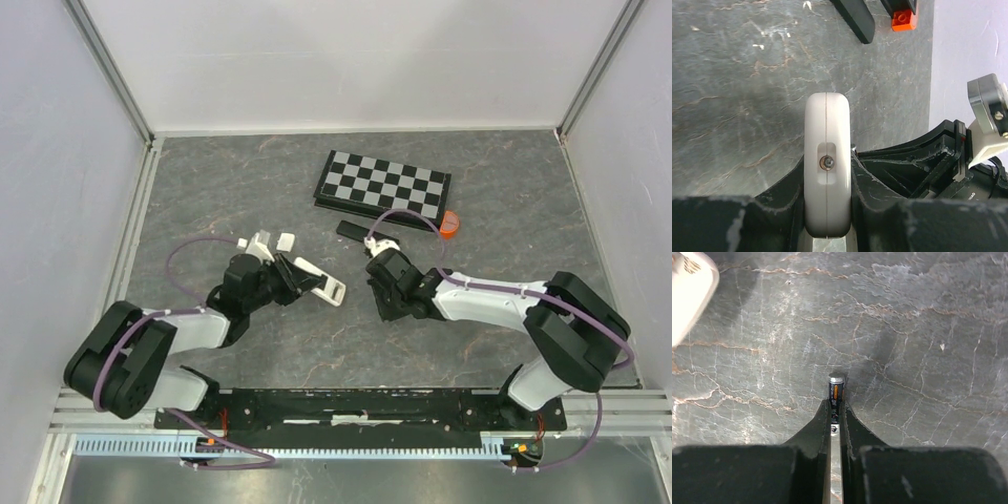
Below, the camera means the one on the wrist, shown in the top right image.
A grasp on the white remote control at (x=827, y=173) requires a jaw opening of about 1.7cm.
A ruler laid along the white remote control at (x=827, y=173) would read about 5.4cm.
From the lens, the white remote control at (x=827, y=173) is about 8.1cm away.
